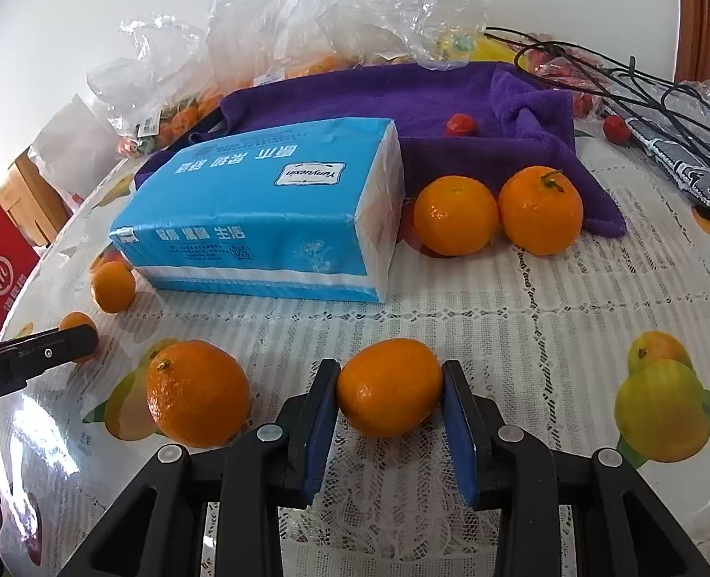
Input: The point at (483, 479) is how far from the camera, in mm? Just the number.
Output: 63
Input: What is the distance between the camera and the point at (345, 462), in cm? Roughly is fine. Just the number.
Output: 11
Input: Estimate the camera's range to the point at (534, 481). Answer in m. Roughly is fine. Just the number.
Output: 0.06
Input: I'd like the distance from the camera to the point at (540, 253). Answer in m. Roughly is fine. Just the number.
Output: 0.14
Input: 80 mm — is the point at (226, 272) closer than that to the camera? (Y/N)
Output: N
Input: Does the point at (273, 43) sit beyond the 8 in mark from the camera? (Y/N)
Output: Y
